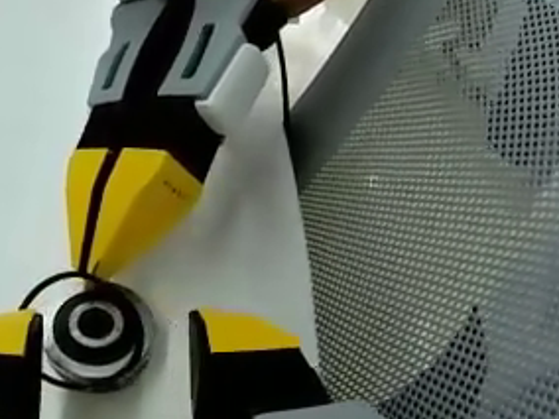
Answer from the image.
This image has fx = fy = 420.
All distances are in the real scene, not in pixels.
point-to-point distance the point at x=258, y=109–the point at x=439, y=195 ... 0.14 m
deeper object, the point at x=38, y=335 vs the point at x=258, y=109 ... the point at x=258, y=109
the point at x=439, y=195 depth estimate ... 0.19 m
